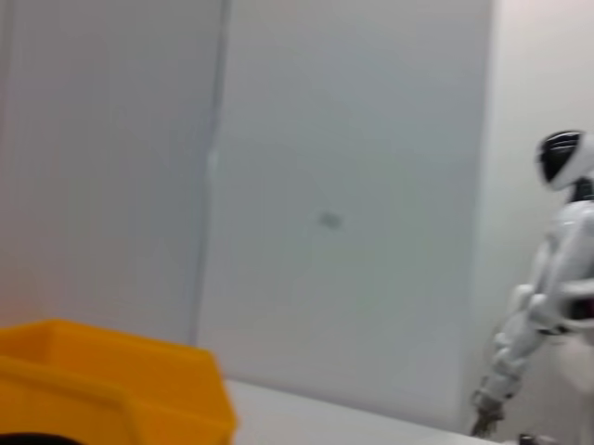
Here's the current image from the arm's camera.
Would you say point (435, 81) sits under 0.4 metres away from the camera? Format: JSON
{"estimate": false}

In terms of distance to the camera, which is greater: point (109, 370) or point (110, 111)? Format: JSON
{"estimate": "point (110, 111)"}

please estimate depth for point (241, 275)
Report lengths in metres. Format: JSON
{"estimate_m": 0.853}

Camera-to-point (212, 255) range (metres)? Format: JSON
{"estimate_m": 0.868}

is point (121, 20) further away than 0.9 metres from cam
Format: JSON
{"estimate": false}

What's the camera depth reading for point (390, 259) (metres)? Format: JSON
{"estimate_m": 0.786}

